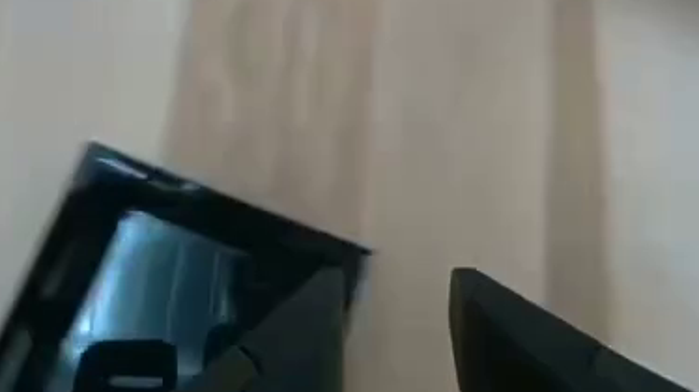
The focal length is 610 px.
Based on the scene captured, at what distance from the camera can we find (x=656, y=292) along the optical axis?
0.146 m

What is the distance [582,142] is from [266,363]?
11.0cm

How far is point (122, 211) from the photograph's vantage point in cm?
13.0

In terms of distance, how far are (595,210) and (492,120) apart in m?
0.033

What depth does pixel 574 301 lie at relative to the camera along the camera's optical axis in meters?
0.144

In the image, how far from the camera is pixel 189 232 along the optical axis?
131 mm

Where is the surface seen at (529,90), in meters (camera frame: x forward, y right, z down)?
(0.151, 0.045, -0.026)

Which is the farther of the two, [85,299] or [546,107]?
[546,107]

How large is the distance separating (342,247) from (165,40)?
2.58 inches

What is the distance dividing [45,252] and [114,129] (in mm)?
32

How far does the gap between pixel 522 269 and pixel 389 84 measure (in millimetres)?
55

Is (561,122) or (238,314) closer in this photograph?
(238,314)

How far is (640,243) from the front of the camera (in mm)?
147

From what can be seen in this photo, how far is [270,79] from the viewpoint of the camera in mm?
145

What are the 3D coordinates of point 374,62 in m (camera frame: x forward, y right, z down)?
(0.149, 0.006, -0.033)

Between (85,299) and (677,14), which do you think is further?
(677,14)

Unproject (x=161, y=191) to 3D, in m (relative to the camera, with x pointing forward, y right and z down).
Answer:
(0.132, -0.041, -0.001)

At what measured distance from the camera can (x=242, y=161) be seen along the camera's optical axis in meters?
0.142

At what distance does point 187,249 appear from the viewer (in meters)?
0.130

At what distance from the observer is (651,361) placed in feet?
0.469

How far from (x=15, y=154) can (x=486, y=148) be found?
110 millimetres
